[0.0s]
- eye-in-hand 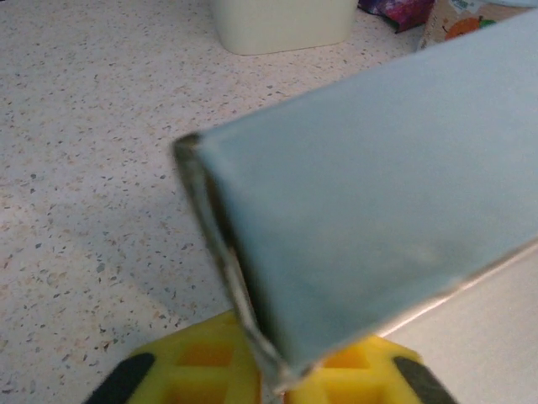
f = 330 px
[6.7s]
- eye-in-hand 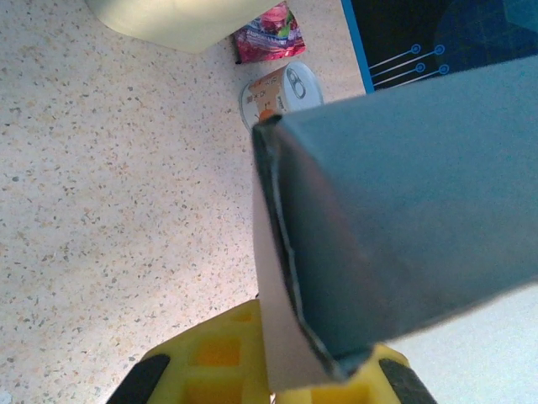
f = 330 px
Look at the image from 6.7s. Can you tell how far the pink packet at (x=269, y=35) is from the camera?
About 37.6 centimeters from the camera.

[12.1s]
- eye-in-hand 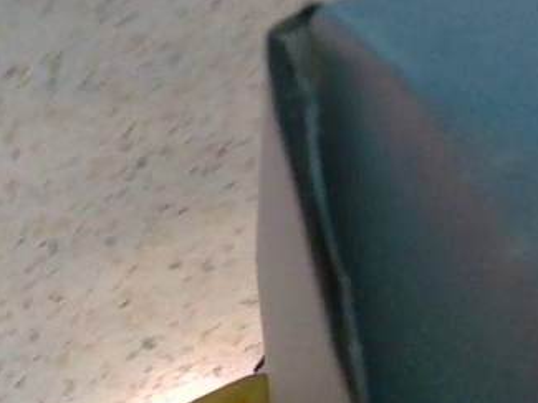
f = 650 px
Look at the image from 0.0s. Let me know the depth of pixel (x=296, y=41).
Looks like 27.4 centimeters.

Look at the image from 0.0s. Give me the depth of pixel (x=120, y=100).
I'd estimate 24.2 centimeters.

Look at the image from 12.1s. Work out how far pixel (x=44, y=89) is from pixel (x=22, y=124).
It comes to 1.2 centimeters.

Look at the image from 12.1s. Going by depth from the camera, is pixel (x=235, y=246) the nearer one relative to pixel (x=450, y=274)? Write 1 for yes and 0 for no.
0

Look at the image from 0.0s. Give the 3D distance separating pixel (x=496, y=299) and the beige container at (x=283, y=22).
About 23.6 centimeters, straight-line.

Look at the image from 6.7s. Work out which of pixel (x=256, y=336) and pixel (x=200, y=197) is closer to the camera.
pixel (x=256, y=336)

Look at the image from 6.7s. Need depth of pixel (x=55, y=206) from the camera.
21.2 centimeters, roughly.

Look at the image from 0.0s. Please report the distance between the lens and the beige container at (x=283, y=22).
It's roughly 25.7 centimeters from the lens.

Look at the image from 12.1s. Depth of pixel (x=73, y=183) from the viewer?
19.2 centimeters or so.

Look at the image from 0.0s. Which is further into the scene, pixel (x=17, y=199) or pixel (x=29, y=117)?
Pixel (x=29, y=117) is deeper.

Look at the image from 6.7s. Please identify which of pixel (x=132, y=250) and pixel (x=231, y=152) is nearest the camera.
It looks like pixel (x=132, y=250) is nearer.

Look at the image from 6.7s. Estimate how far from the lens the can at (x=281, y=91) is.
The can at (x=281, y=91) sits about 32.3 centimeters away.

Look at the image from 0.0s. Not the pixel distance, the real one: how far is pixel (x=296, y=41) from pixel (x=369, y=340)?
About 26.2 centimeters apart.

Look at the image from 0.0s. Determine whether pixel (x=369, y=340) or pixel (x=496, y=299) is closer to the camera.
It's pixel (x=369, y=340).

